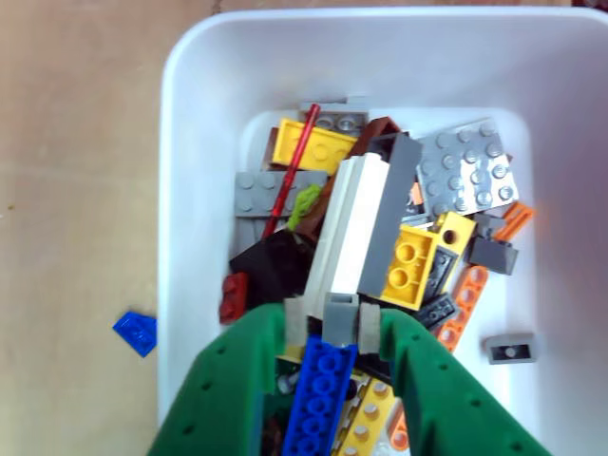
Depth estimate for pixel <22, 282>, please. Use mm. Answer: 215 mm
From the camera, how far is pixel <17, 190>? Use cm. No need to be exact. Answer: 22 cm
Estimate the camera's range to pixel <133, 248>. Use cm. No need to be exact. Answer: 21 cm
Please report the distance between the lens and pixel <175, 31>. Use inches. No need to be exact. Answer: 9 in
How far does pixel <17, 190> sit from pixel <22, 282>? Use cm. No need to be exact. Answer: 6 cm
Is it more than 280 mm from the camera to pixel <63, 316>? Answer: nope
